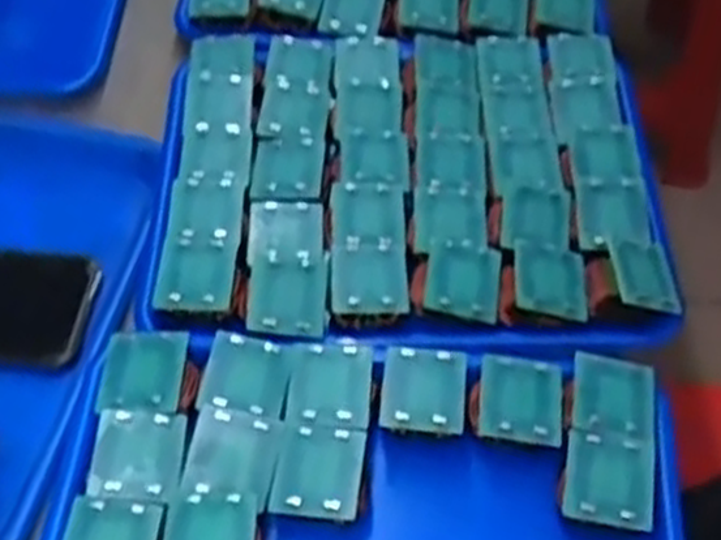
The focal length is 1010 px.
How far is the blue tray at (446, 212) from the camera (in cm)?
67.7
